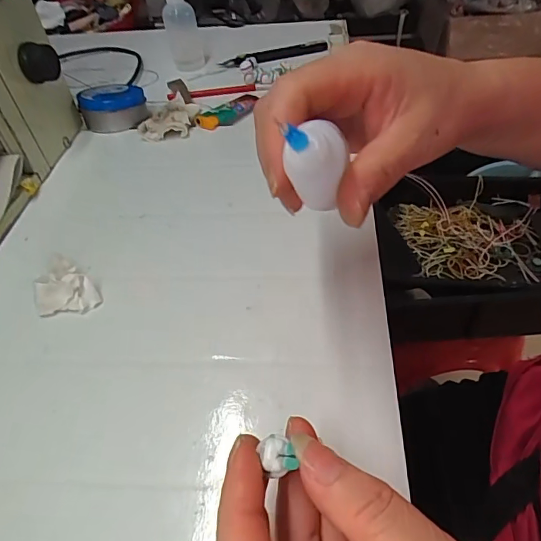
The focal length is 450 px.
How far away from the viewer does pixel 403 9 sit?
6.517 ft

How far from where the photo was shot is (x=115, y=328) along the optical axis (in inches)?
11.24

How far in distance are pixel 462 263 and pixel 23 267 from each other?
0.556m

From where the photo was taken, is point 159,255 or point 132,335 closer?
point 132,335

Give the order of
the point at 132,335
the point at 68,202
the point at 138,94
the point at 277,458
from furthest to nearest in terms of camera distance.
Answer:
the point at 138,94, the point at 68,202, the point at 132,335, the point at 277,458

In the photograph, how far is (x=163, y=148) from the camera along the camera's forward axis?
0.420 metres

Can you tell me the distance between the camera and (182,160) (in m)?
0.403

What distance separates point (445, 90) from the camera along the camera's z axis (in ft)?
0.681

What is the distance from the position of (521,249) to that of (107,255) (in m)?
0.604

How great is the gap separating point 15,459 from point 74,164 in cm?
26.6

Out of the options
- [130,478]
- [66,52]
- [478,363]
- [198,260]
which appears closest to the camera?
[130,478]

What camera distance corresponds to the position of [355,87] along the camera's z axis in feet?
0.625

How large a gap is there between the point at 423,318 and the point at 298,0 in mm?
1822

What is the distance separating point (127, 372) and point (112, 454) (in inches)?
1.84

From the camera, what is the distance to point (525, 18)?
1.646 meters

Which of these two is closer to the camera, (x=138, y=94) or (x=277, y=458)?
(x=277, y=458)

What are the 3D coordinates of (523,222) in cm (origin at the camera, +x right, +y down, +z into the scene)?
(40.2, -7.7, 69.4)

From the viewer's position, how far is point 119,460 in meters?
0.229

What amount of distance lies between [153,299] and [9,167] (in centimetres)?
18.0

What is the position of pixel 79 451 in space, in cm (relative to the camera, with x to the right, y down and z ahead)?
(-9.7, 9.2, 23.4)

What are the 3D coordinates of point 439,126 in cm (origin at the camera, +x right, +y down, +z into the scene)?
(8.0, -6.8, 20.7)

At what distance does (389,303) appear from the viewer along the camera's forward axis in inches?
21.44

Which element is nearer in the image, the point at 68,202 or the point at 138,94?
the point at 68,202
